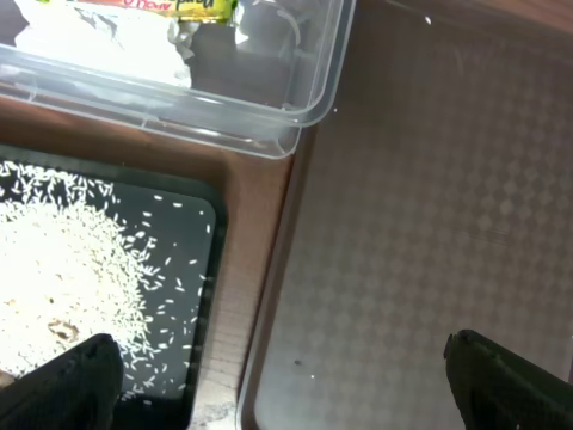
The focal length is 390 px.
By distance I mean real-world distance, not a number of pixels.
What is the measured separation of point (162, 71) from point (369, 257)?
0.21 m

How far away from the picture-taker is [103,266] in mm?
295

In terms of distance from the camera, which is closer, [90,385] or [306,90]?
[90,385]

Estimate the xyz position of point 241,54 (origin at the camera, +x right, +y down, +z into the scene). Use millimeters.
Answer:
(-36, -130, 312)

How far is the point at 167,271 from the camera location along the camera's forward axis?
30.2 centimetres

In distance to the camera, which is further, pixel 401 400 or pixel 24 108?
pixel 401 400

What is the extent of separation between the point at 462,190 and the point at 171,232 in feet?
0.81

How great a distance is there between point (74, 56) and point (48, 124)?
5.8 centimetres

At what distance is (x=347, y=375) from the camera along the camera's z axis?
1.046ft

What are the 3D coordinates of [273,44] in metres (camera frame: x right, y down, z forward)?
(-0.010, -0.139, 0.315)

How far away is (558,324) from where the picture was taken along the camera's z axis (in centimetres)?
34.7

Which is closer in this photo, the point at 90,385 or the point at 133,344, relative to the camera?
the point at 90,385

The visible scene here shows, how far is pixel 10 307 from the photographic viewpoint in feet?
0.93

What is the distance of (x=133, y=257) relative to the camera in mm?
298

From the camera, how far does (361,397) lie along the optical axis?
0.32 meters

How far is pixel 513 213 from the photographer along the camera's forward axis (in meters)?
0.34

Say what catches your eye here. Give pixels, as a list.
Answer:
- wrapper [135, 8]
